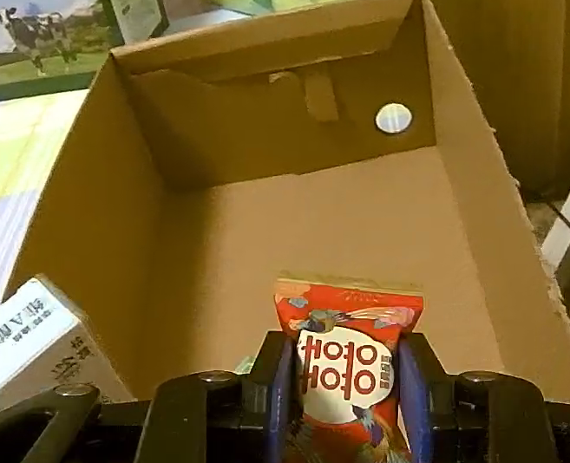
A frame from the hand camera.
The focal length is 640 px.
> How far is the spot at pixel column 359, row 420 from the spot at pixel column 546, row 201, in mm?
Somewhere around 785 mm.
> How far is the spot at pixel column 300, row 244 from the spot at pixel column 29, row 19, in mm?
Somewhere around 402 mm.
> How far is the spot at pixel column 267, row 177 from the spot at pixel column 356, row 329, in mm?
Somewhere around 352 mm.
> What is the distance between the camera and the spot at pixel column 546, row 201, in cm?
83.7 cm from the camera.
